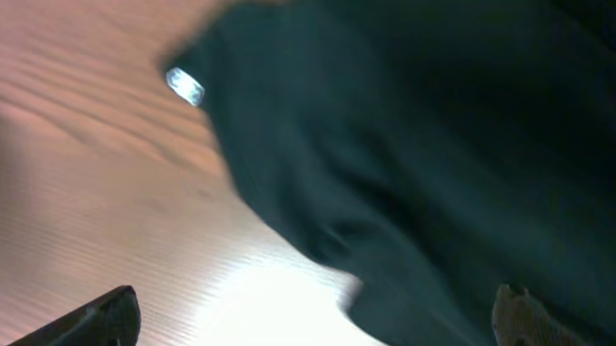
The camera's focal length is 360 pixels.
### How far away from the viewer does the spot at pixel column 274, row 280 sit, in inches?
10.1 in.

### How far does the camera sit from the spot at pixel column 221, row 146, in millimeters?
271 mm.

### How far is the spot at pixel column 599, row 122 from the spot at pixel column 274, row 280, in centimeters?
23.5 cm.

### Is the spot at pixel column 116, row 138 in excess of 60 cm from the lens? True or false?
False.

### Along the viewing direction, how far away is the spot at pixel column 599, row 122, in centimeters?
22.0 cm.

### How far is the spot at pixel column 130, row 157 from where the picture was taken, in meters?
0.287 m.

